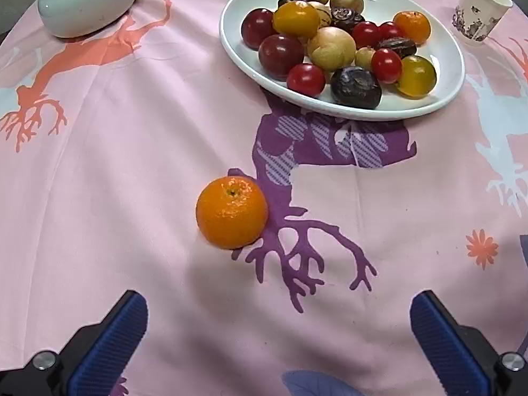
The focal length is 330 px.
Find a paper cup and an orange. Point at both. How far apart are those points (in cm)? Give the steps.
Paper cup: at (483, 4), depth ~ 28.7 cm
Orange: at (231, 210), depth ~ 19.6 cm
Difference in the image plane ~ 37.0 cm
Depth difference = 28.7 - 19.6 = 9.1 cm
Total distance = sqrt(difference in the image plane**2 + depth difference**2) = sqrt(37.0**2 + 9.1**2) = 38.1 cm
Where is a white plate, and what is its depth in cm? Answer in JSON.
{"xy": [382, 4], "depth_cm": 34.5}
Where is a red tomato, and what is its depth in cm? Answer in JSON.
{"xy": [385, 59], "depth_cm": 25.1}
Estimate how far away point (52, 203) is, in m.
0.22
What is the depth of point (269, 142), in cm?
25.5
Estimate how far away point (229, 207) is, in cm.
19.6
